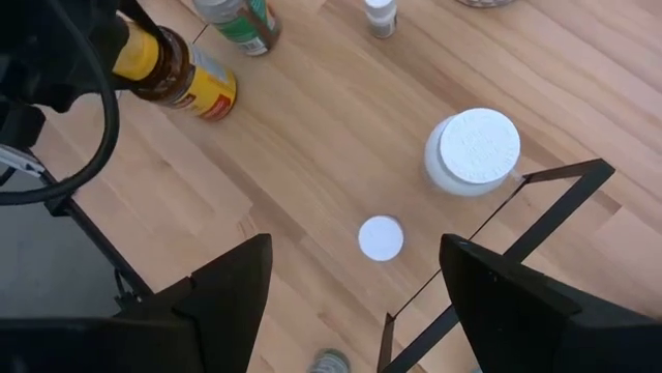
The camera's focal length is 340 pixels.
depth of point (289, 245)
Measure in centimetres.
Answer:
About 43.3 cm.
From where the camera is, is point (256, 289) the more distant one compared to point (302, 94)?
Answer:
No.
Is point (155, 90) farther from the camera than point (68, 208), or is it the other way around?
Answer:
Point (68, 208).
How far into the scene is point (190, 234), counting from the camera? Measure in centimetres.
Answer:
About 46.6 cm.
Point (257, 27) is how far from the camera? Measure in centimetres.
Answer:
About 36.0 cm.
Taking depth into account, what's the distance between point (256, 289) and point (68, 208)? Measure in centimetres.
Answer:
About 57.6 cm.
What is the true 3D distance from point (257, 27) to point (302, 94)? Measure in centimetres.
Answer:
About 8.6 cm.
